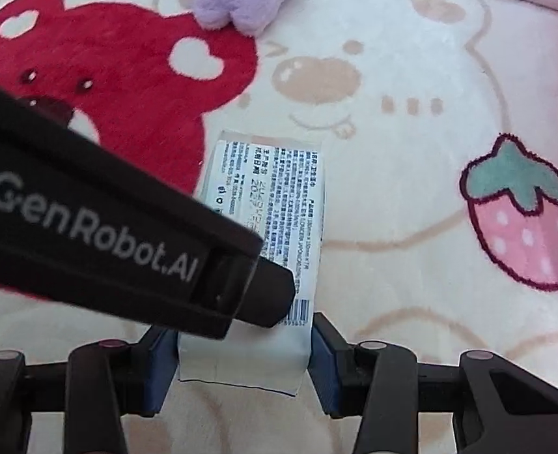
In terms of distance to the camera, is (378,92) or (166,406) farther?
(378,92)

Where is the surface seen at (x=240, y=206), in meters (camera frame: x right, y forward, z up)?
(-0.012, 0.150, 0.006)

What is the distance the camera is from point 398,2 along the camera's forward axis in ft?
0.92

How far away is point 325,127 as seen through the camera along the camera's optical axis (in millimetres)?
245

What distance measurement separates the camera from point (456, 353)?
181mm

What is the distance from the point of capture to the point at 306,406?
7.02 inches

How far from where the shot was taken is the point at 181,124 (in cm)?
25.2

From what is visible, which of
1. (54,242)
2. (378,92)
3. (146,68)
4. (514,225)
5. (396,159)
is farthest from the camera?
(146,68)

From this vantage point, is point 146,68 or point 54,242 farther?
point 146,68

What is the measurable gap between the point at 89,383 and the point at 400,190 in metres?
0.18

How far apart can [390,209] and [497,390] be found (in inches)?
5.56

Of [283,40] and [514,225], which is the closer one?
[514,225]

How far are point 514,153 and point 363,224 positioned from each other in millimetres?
90

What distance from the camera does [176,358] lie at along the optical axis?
0.13 meters

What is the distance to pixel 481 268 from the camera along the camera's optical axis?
0.650 feet

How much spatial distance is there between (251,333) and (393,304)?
0.09 metres

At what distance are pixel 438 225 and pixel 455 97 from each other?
8.0 centimetres

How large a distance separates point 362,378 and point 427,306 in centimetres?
10.4

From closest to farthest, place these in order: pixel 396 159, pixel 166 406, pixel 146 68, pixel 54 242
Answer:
pixel 54 242 < pixel 166 406 < pixel 396 159 < pixel 146 68

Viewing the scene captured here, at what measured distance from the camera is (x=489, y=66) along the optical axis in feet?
0.82

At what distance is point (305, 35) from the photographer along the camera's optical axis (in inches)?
10.91

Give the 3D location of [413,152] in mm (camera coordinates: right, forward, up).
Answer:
(67, 231, 36)

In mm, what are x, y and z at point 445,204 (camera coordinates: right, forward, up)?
(77, 216, 10)
